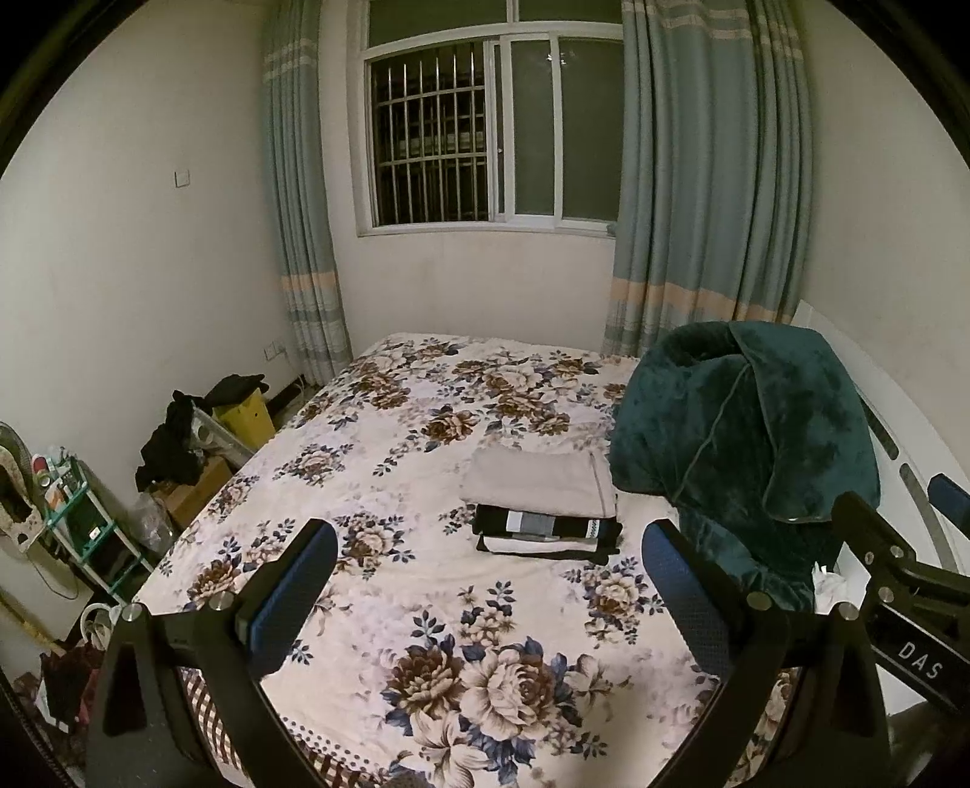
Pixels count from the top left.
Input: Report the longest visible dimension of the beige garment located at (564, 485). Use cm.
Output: 31.2
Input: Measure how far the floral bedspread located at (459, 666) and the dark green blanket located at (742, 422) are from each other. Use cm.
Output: 85.8
